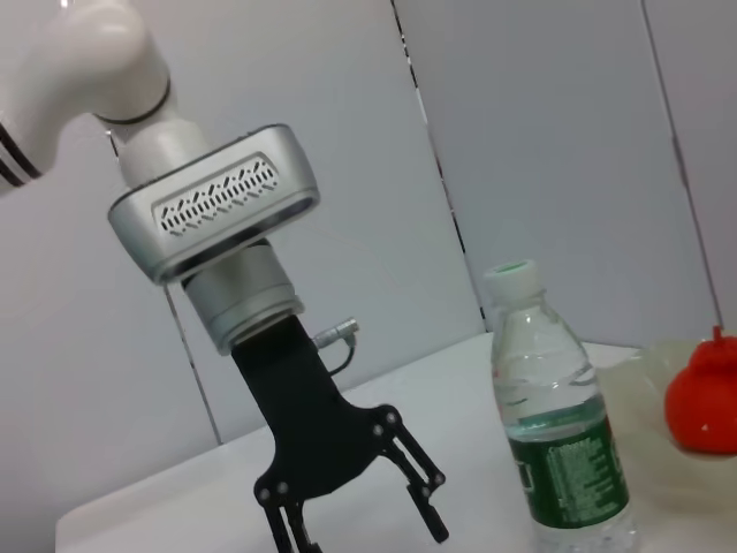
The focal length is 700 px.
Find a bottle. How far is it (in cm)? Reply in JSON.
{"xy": [557, 460], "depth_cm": 39.7}
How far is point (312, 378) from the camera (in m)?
0.397
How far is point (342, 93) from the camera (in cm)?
92.5
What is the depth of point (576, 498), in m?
0.399
